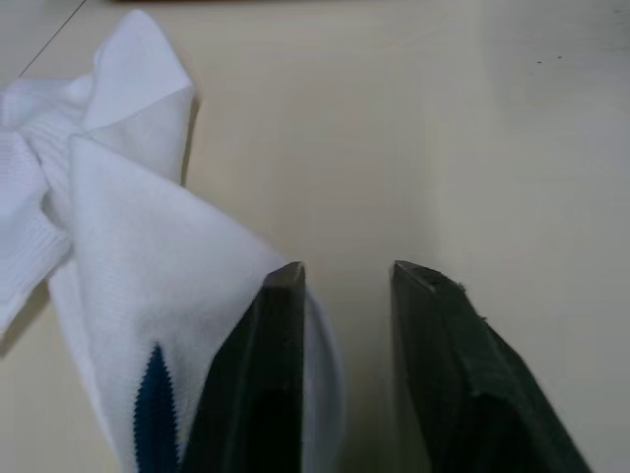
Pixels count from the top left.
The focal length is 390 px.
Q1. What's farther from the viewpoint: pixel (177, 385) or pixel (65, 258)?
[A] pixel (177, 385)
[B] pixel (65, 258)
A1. [B]

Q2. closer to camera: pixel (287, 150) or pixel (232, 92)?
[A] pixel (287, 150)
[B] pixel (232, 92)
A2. [A]

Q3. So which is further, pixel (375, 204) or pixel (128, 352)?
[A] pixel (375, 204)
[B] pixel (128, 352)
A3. [A]

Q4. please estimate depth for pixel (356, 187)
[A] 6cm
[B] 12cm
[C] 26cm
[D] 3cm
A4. [B]

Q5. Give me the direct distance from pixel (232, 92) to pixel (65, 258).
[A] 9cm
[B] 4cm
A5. [A]

